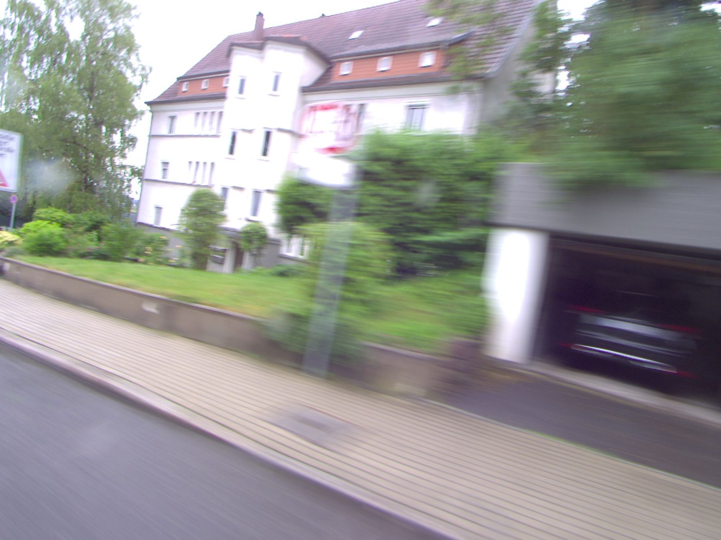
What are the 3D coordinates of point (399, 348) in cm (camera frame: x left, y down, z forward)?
(-47, 90, 527)

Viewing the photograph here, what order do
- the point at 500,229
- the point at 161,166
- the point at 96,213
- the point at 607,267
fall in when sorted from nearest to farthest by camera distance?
the point at 500,229
the point at 607,267
the point at 96,213
the point at 161,166

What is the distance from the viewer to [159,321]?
7.42m

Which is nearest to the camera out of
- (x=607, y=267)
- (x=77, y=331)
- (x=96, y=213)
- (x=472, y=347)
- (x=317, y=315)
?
(x=472, y=347)

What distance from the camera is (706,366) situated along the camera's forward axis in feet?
30.6

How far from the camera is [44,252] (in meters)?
14.2

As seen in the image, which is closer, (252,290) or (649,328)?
(649,328)

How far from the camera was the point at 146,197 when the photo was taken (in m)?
31.4

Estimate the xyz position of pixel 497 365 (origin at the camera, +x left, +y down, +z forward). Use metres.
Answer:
(-2.00, 1.33, 6.36)

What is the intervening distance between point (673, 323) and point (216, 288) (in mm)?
7417

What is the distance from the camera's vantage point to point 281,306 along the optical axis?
20.6 feet

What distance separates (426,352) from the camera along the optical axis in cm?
525

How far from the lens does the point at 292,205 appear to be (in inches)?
454

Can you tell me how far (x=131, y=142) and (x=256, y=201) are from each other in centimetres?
1648

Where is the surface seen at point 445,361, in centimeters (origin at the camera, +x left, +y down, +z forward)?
(-102, 105, 524)

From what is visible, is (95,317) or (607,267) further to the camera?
(607,267)

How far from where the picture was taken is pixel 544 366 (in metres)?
6.81

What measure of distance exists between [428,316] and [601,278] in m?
6.90

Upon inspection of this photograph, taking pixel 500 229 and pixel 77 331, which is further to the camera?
pixel 500 229

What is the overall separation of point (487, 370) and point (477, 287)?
4.01 feet

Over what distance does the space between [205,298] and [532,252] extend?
5.18 m

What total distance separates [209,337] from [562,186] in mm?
5312

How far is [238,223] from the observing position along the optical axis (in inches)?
943
